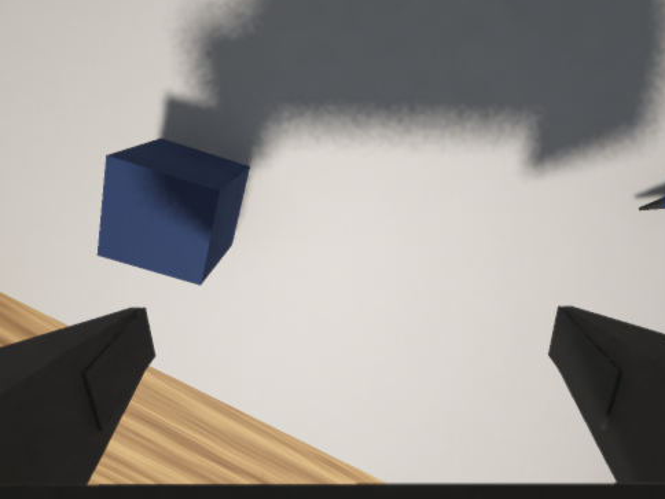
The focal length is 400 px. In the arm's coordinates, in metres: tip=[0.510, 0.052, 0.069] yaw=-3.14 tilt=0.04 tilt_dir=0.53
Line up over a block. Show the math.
Block: pixel (169, 209)
Spot straight below the gripper: (357, 229)
Gap right in the picture: about -0.064 m
Gap up in the picture: about 0.021 m
Picture right, in the arm's axes = (cos(yaw), sin(yaw)) = (cos(-3.14), sin(-3.14)) = (-1.000, -0.002)
Picture up, in the arm's axes = (-sin(yaw), cos(yaw)) = (0.002, -1.000)
Move = gap right * picture right + gap up * picture up = -0.064 * (-1.000, -0.002) + 0.021 * (0.002, -1.000) = (0.064, -0.021) m
Target = tip + move = (0.510, 0.052) + (0.064, -0.021) = (0.574, 0.031) m
Length of the move = sqrt(0.064^2 + (-0.021)^2) = 0.067 m
Already lined up (within 0.02 m)? 0.067 >= 0.02, so no
